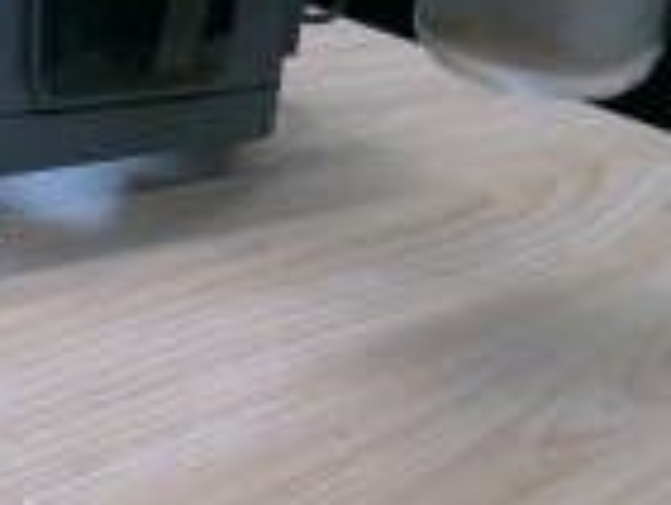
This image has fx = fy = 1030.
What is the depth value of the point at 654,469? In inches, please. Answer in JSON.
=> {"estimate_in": 11.5}
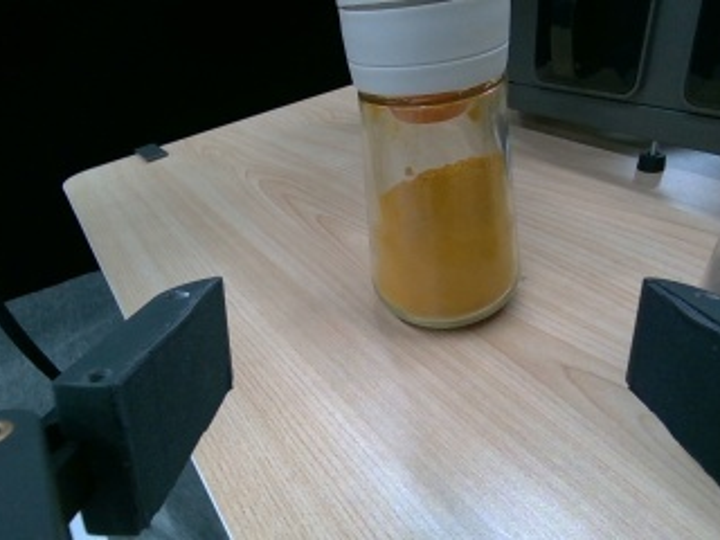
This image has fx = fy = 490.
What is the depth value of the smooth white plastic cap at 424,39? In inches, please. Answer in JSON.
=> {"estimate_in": 5.7}
